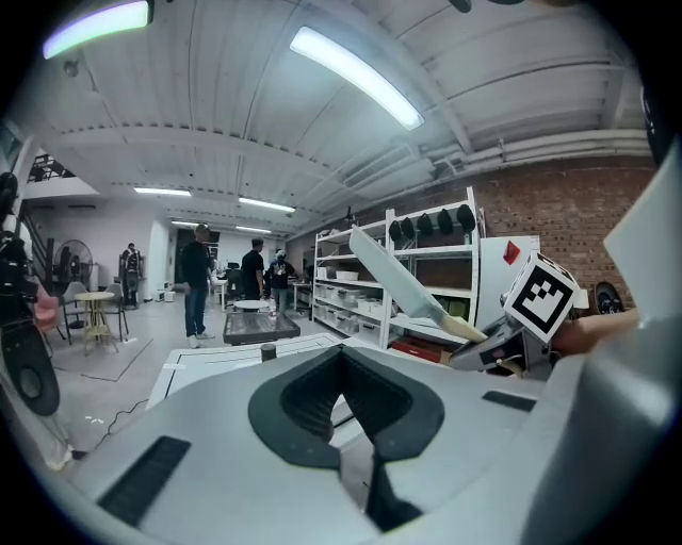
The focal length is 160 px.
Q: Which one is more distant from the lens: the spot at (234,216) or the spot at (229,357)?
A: the spot at (234,216)
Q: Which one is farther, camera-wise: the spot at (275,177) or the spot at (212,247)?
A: the spot at (212,247)
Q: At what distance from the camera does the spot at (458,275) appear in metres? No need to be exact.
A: 1.8 m
